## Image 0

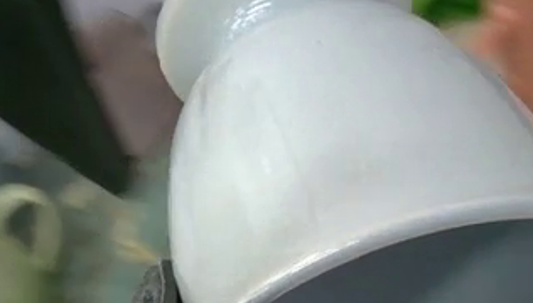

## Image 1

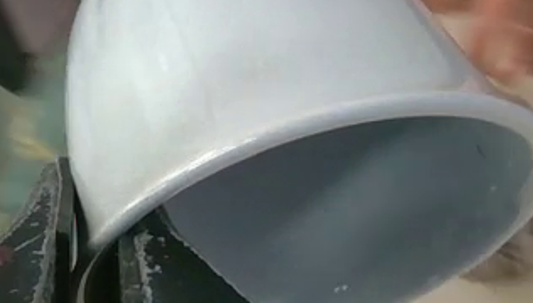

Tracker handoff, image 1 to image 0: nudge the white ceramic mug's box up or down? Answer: down
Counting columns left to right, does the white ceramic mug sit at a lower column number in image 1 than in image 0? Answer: yes
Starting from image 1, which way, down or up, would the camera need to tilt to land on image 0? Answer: up
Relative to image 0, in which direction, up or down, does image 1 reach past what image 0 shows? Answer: down
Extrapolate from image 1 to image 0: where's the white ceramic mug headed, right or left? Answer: right
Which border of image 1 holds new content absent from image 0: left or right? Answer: right
